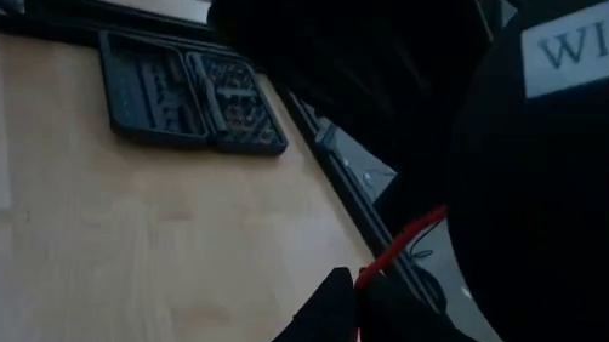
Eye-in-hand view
- What lateral correction lines the TCP up with the black case at (187, 95)?
- left 6 in
- up or down in the picture so the gripper points at the black case at (187, 95)
- up
